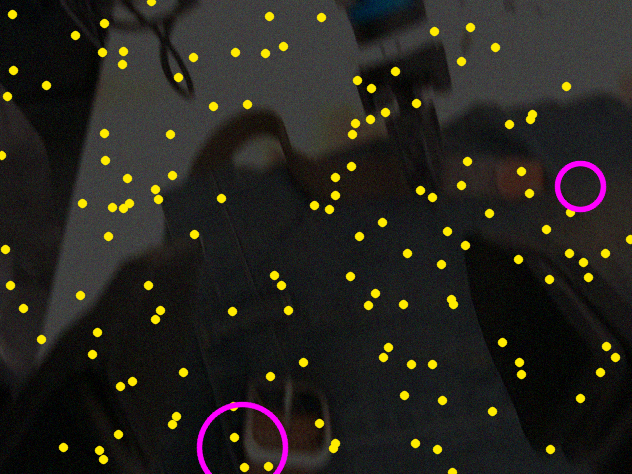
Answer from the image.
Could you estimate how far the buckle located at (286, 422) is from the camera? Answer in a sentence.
Its depth is about 0.180 metres.

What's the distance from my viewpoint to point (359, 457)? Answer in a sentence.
Point (359, 457) sits about 0.190 metres away.

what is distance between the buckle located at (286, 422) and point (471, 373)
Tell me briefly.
Somewhere around 0.106 metres.

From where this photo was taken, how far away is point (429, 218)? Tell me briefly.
Estimated at 0.267 metres.

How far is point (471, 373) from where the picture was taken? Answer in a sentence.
That's 0.214 metres.

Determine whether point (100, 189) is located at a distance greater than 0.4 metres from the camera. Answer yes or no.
no

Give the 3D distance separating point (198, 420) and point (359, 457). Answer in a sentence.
I get 0.082 metres.

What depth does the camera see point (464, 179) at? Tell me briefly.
Depth: 0.272 metres.

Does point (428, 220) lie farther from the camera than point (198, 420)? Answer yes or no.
yes

